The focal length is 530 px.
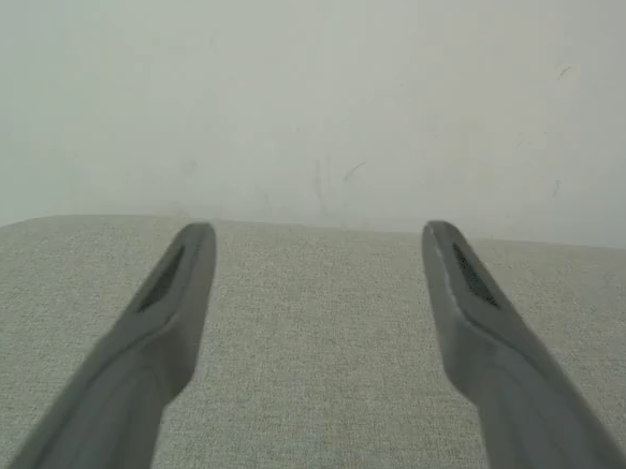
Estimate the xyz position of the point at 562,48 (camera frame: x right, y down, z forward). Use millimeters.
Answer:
(243, -180, 487)

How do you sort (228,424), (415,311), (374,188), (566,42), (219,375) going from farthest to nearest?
(374,188) → (566,42) → (415,311) → (219,375) → (228,424)

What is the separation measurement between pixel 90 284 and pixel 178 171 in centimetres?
23.9

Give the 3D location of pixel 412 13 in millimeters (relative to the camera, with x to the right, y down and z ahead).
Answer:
(94, -209, 477)

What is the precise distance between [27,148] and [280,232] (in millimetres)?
326

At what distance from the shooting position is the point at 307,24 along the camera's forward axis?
0.488 meters

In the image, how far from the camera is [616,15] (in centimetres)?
46.6

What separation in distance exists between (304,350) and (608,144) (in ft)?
1.382

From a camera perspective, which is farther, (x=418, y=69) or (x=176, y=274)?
(x=418, y=69)

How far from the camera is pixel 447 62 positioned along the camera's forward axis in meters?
0.501

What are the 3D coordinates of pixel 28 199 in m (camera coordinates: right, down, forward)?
(-0.322, -0.041, 0.613)

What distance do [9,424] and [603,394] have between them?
0.299m

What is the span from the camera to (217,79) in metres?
0.524

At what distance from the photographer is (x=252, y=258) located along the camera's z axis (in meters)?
0.397

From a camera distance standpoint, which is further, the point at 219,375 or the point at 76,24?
the point at 76,24

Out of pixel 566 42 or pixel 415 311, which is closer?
pixel 415 311

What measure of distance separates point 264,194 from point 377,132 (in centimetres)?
14.4

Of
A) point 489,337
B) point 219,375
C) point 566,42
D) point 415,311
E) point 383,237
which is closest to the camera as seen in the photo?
point 489,337

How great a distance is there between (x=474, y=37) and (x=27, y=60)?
1.457ft

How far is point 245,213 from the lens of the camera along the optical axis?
23.91 inches

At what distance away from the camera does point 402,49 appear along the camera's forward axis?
1.631 feet

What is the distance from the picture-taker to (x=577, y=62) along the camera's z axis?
493 mm

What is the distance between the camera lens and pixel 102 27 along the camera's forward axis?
0.500 m
